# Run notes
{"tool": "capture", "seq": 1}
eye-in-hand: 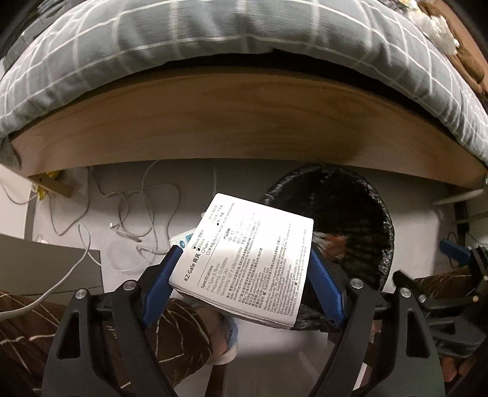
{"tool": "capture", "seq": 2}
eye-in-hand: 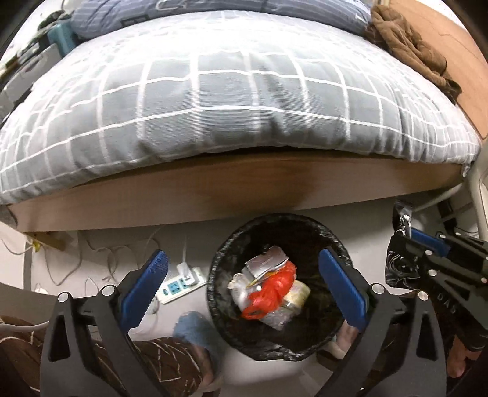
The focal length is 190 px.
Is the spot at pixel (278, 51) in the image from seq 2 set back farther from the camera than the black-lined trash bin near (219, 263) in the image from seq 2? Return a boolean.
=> False
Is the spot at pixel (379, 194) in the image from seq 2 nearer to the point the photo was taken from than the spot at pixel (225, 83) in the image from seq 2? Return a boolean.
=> False
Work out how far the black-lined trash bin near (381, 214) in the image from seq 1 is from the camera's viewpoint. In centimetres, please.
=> Roughly 28.6 cm.
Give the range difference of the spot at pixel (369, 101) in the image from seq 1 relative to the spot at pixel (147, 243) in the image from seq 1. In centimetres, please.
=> Roughly -34.9 cm.
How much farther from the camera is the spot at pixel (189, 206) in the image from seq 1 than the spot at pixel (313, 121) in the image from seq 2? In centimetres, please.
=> 38.1 cm.
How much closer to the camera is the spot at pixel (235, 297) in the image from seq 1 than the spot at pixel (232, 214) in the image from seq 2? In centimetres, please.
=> 25.7 cm.
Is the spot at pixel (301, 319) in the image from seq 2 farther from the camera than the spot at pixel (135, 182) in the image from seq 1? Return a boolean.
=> False
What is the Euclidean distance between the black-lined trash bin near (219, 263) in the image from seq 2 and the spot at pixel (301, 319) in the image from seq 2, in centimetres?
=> Roughly 24.3 cm.
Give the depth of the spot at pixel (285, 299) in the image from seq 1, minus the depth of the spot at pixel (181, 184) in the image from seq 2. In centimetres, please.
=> -14.6 cm.
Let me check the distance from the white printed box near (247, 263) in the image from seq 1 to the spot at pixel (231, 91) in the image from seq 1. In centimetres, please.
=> Roughly 15.6 cm.
